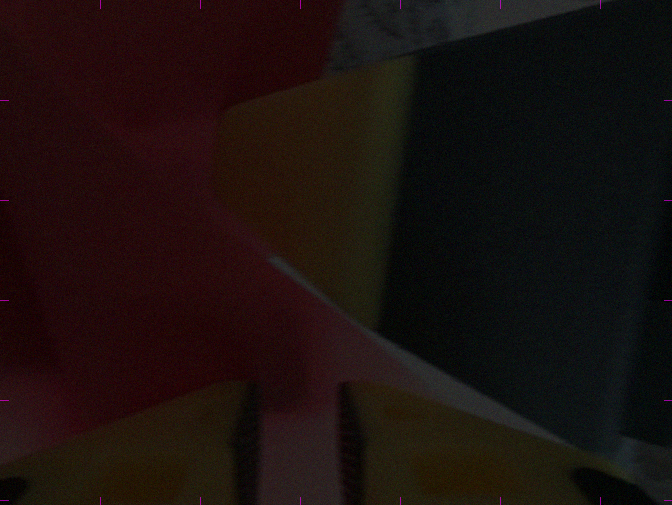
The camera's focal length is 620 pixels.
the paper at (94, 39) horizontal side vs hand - Left
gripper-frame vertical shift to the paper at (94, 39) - Up 49 millimeters
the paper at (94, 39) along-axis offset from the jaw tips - 29 millimeters
